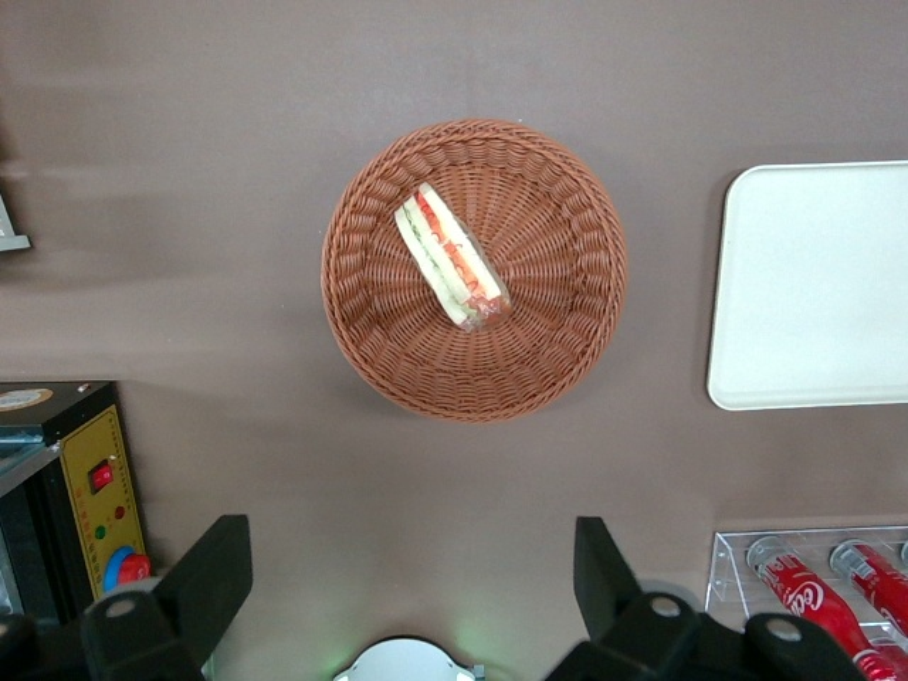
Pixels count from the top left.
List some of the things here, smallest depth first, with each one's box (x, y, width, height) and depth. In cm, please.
1. wrapped sandwich: [394, 183, 118, 148]; 48.0 cm
2. black and yellow machine: [0, 382, 150, 248]; 52.9 cm
3. white plastic part: [0, 197, 31, 54]; 53.5 cm
4. brown wicker basket: [322, 119, 304, 304]; 55.3 cm
5. white tray: [708, 162, 200, 248]; 59.5 cm
6. red cola bottle: [830, 541, 78, 95]; 65.2 cm
7. clear plastic bin: [705, 526, 203, 124]; 70.0 cm

